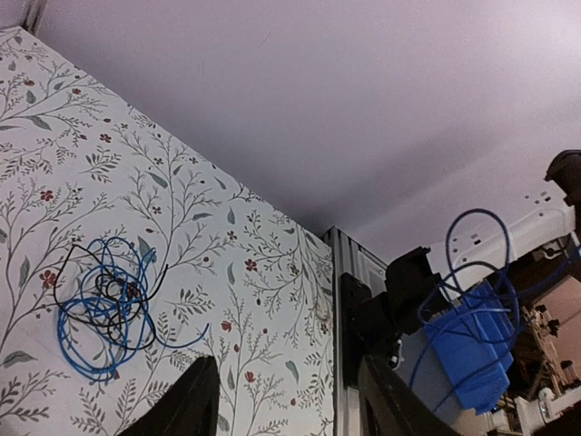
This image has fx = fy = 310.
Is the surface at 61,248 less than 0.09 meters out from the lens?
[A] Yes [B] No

B

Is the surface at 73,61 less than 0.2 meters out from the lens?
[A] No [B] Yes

A

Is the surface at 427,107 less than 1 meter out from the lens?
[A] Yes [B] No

A

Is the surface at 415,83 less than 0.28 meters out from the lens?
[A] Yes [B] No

B

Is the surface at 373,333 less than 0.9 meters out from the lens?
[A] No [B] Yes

B

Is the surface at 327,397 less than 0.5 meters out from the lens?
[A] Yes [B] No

A

